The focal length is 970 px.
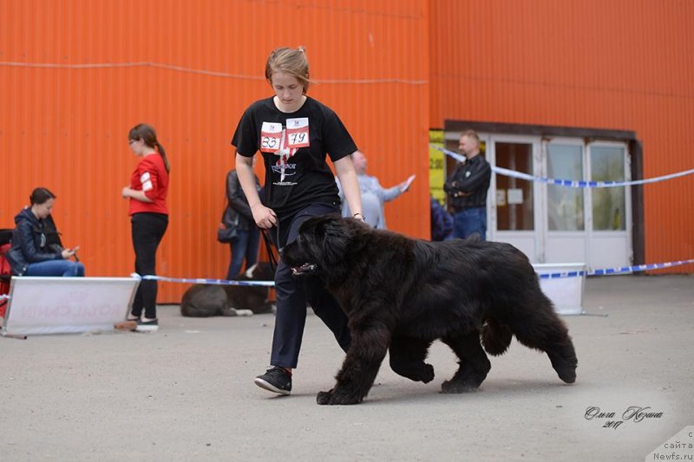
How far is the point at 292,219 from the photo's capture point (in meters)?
5.48

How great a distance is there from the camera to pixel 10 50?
11.6m

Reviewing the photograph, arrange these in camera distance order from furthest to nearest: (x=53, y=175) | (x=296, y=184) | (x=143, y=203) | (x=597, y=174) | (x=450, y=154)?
1. (x=597, y=174)
2. (x=450, y=154)
3. (x=53, y=175)
4. (x=143, y=203)
5. (x=296, y=184)

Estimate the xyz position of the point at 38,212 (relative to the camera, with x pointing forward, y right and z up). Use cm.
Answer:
(962, -306, 18)

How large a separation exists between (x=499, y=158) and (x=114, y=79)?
722 cm

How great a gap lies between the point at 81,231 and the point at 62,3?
2.81m

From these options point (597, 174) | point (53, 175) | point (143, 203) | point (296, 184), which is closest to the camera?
point (296, 184)

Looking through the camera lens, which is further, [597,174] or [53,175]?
[597,174]

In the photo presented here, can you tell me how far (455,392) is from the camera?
5.54 meters

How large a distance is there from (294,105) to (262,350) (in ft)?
9.56

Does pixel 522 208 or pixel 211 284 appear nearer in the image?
pixel 211 284

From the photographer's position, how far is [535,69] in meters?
16.8

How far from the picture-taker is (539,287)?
560 centimetres

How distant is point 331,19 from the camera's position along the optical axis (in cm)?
1326

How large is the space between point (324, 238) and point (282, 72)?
36.8 inches

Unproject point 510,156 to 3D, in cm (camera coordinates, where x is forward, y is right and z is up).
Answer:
(1680, 284, 129)

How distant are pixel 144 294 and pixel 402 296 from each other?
4995 millimetres

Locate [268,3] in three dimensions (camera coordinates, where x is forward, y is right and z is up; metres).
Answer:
(12.91, -1.05, 3.04)

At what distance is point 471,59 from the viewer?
1620 cm

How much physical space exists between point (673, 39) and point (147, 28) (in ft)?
34.8

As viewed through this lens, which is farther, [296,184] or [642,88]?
[642,88]

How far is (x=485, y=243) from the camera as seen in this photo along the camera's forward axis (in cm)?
559

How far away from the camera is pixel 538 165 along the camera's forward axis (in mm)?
16922
